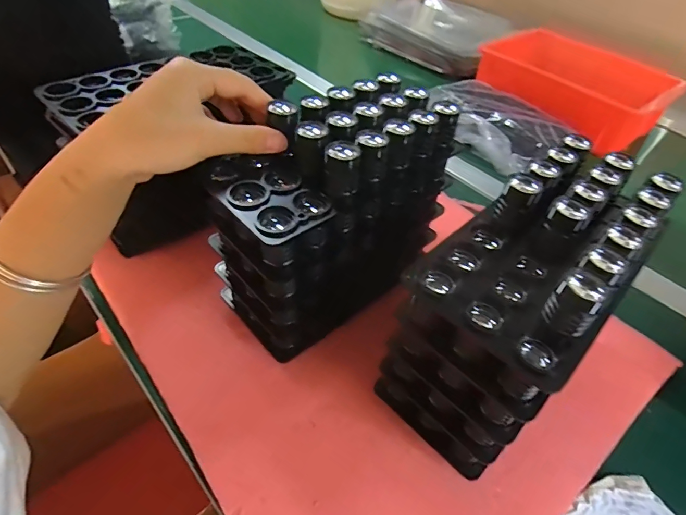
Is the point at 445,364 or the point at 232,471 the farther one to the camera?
the point at 232,471

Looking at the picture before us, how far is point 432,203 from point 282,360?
19.3 cm

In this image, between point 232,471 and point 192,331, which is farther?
point 192,331

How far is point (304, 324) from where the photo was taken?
1.138 ft

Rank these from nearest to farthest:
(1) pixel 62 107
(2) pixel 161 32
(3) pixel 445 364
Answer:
1. (3) pixel 445 364
2. (1) pixel 62 107
3. (2) pixel 161 32

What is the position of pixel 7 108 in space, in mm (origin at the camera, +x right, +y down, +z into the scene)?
(-440, -195, 564)

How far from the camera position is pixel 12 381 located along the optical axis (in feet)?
1.03

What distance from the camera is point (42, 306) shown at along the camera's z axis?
294 millimetres

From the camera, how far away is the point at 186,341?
14.32 inches

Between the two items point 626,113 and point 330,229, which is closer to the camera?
point 330,229

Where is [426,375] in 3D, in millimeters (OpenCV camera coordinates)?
(57, 81, 281)

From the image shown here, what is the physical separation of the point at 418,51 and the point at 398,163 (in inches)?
25.49

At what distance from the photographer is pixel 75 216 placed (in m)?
0.27

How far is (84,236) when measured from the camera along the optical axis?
0.28m

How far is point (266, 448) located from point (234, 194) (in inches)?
7.16

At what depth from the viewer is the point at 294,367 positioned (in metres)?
0.35

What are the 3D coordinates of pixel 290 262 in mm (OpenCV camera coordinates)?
(-35, 4, 282)

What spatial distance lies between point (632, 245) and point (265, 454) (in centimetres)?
27.2

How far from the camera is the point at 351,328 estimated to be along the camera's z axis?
1.211 feet

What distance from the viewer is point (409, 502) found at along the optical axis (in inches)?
11.14

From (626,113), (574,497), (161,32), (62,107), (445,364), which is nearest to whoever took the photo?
(445,364)

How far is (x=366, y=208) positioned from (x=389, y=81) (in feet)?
0.39

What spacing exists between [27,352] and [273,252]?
19.7 cm
